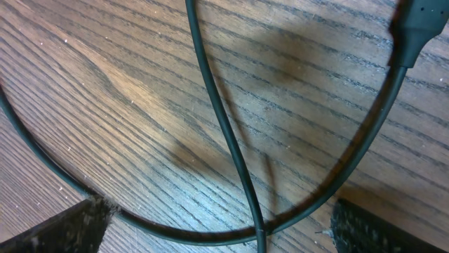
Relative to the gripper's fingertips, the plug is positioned 6.4cm to the right, 7.0cm up and 1.0cm forward.
